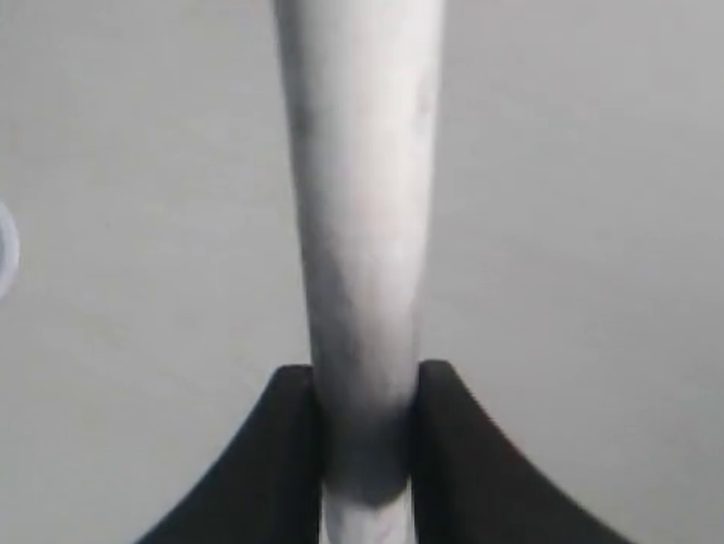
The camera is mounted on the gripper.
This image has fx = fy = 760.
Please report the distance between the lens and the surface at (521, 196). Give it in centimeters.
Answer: 31.1 cm.
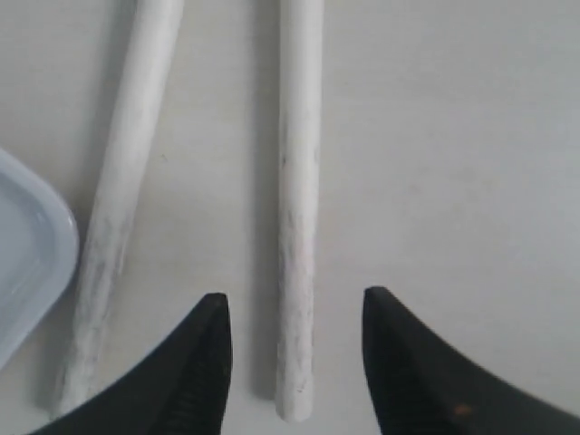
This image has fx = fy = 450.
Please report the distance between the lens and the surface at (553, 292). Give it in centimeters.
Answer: 17.7 cm.
